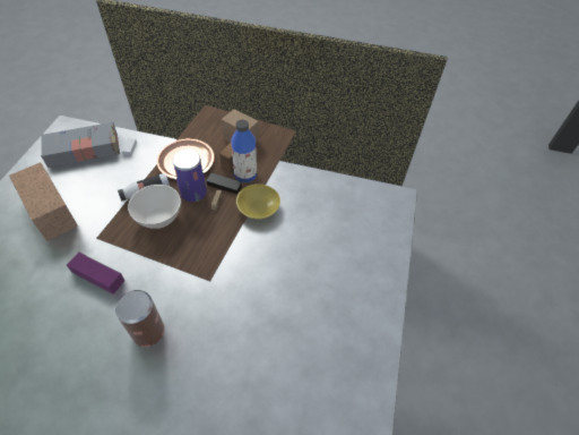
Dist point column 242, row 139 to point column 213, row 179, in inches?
5.8 inches
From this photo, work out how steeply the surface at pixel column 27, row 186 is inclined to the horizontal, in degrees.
0°
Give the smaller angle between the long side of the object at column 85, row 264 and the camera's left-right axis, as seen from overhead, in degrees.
27°
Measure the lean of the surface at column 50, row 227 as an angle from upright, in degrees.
0°
